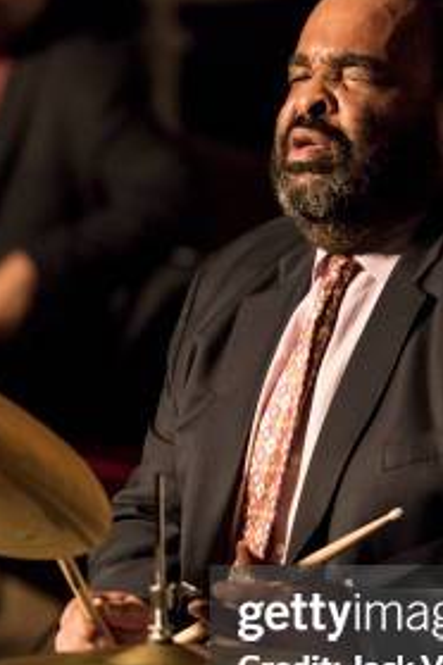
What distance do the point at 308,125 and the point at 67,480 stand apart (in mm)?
864

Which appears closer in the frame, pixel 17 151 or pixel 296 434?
pixel 296 434

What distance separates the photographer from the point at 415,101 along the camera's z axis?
786cm

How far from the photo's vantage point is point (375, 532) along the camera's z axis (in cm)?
768

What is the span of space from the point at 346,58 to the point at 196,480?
575 millimetres

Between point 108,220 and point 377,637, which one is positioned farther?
point 108,220

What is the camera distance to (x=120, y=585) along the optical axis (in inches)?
322

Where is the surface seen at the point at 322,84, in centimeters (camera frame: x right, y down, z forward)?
(12, -29, 784)

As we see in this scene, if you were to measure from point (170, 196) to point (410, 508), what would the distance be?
5.04 metres

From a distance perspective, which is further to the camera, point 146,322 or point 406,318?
point 146,322

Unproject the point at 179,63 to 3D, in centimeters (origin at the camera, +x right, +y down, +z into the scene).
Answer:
(-10, -63, 1603)

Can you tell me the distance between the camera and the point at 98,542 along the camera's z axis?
719 cm

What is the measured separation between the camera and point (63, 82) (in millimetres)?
12567

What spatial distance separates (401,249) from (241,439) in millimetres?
294

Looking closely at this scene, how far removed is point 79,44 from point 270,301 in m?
4.49

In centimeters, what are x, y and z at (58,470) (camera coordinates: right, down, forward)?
(-17, 14, 710)

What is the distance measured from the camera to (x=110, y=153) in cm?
1256

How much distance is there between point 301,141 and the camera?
7.85 meters

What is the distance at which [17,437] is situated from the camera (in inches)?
277

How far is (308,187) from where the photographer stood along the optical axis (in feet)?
25.7

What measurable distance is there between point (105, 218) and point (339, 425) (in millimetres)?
4717
